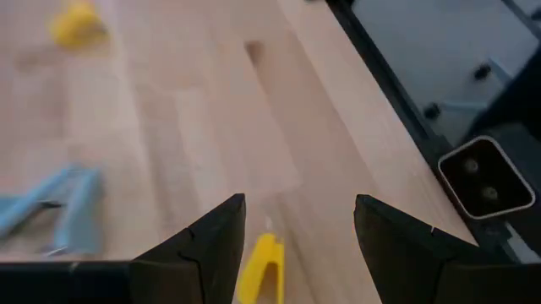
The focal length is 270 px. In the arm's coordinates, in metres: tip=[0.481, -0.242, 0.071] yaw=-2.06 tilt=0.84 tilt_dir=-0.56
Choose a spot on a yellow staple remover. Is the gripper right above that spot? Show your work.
Yellow staple remover: pixel (259, 270)
Spot straight below the gripper: (281, 237)
Gap right in the picture: about -0.013 m
Gap up in the picture: about -0.020 m
Picture right, in the arm's axes = (cos(yaw), sin(yaw)) = (cos(-2.06), sin(-2.06)) = (-0.470, -0.883)
Picture up, in the arm's axes = (-sin(yaw), cos(yaw)) = (0.883, -0.470)
Move = gap right * picture right + gap up * picture up = -0.013 * (-0.470, -0.883) + (-0.020) * (0.883, -0.470) = (-0.012, 0.021) m
Target = tip + move = (0.481, -0.242) + (-0.012, 0.021) = (0.469, -0.221) m
Distance to move = sqrt((-0.012)^2 + 0.021^2) = 0.024 m
Lined up (within 0.02 m)? 0.024 >= 0.02, so no
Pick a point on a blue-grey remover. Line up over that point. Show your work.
Blue-grey remover: pixel (82, 214)
Spot straight below the gripper: (281, 237)
Gap right in the picture: about -0.112 m
Gap up in the picture: about 0.007 m
Picture right, in the arm's axes = (cos(yaw), sin(yaw)) = (cos(-2.06), sin(-2.06)) = (-0.470, -0.883)
Picture up, in the arm's axes = (-sin(yaw), cos(yaw)) = (0.883, -0.470)
Move = gap right * picture right + gap up * picture up = -0.112 * (-0.470, -0.883) + 0.007 * (0.883, -0.470) = (0.059, 0.096) m
Target = tip + move = (0.481, -0.242) + (0.059, 0.096) = (0.540, -0.146) m
Distance to move = sqrt(0.059^2 + 0.096^2) = 0.113 m
Already lined up (within 0.02 m)? 0.113 >= 0.02, so no
